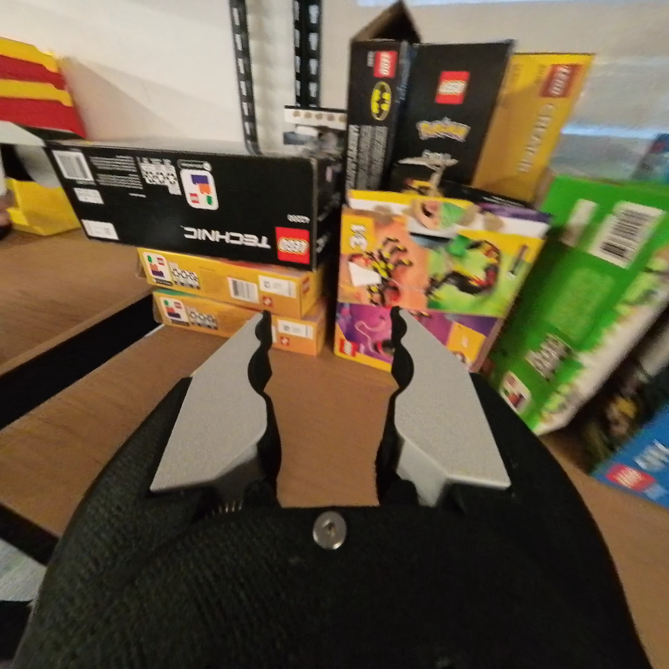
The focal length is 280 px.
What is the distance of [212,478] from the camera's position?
6.2cm

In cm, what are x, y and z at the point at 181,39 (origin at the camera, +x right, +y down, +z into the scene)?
(-28.5, -54.9, 52.3)

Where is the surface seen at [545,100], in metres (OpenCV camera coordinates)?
(0.175, -0.194, 0.233)

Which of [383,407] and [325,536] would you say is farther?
[383,407]

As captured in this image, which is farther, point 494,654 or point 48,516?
point 48,516

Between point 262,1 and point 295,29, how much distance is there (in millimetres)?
84

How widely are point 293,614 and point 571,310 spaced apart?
0.241m

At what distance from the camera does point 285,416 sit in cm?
24.5

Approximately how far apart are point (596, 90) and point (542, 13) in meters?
0.127

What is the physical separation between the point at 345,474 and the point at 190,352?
20.6 cm

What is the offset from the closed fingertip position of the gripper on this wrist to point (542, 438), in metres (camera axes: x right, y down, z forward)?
(0.182, 0.104, 0.090)

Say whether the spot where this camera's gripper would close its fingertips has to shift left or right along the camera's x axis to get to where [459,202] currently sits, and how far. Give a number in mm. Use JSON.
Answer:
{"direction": "right", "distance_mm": 88}

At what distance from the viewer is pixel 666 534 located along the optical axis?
188 mm

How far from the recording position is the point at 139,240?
28.9 cm

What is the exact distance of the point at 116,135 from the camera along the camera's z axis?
674 millimetres

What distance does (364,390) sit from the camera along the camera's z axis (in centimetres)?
27.5

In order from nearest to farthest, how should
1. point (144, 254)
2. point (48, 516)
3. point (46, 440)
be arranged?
point (48, 516) → point (46, 440) → point (144, 254)

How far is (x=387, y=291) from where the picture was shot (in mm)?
246

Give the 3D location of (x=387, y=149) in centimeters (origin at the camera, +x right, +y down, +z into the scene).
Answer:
(4.7, -16.6, 25.2)

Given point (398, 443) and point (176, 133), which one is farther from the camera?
point (176, 133)

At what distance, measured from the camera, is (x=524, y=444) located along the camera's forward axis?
6.9 centimetres

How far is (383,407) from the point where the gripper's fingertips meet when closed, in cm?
14.1

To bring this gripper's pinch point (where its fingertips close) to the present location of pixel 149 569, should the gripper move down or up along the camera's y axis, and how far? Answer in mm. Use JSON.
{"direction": "down", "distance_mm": 51}

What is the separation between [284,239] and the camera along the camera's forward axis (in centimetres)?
24.7

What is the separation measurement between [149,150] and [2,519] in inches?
11.22

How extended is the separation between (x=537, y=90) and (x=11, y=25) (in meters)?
1.073

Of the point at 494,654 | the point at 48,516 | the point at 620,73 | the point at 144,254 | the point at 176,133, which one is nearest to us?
the point at 494,654
